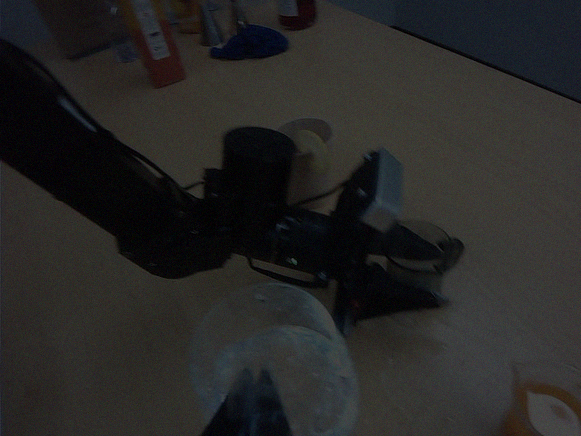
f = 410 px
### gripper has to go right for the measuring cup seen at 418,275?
Yes

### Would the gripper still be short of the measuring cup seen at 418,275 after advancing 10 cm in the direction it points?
Yes

